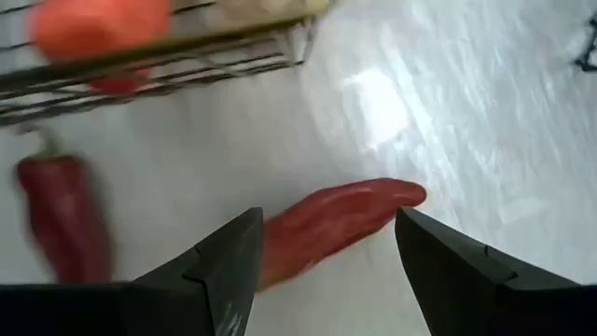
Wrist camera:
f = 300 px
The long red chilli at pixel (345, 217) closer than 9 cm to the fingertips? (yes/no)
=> Yes
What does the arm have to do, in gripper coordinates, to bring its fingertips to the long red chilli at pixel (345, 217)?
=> Right: 1.5 cm, down: 3.0 cm, forward: 5.5 cm
